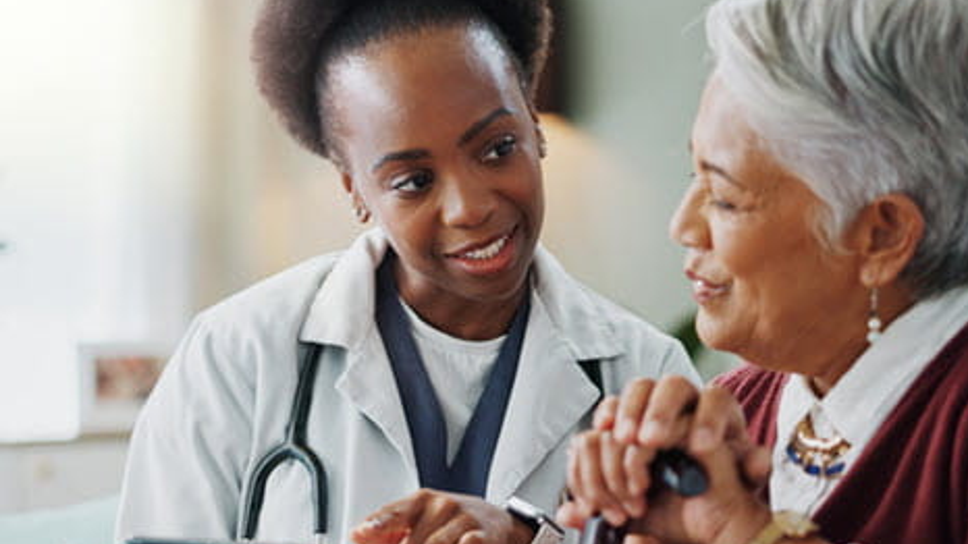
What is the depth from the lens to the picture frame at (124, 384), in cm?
321.3
